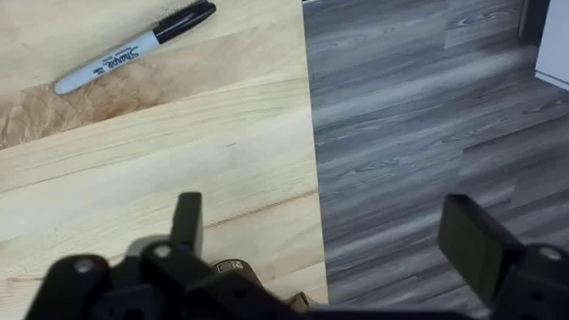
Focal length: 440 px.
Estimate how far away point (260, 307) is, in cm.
8.7
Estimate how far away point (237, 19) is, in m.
0.356
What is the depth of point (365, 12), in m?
1.372
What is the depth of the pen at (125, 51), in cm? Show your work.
Actual size: about 13.8 cm
Edge pixels: (54, 91), (213, 3)
Size in the image = sqrt((213 - 54)^2 + (91 - 3)^2) = 182 px
Distance = focal length * actual size / size in the image = 440 * 13.8 / 182 = 33.4 cm
